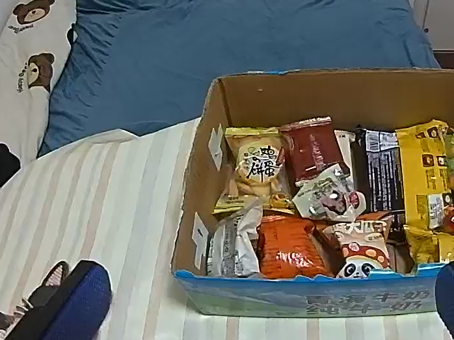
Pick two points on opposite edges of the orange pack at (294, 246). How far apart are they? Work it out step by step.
Actual span ≈ 6.0 cm
Opposite edges: (259, 248), (318, 245)
Apparent span = √((318 - 259)² + (248 - 245)²) = 59 px
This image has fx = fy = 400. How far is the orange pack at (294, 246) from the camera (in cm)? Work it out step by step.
Depth = focal length × actual span / apparent span = 400 × 6.0 / 59 = 40.7 cm
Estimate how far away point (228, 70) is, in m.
1.204
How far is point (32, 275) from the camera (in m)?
0.404
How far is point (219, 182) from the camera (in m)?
0.480
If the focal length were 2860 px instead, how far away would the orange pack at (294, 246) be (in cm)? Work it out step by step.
Depth = focal length × actual span / apparent span = 2860 × 6.0 / 59 = 290.8 cm
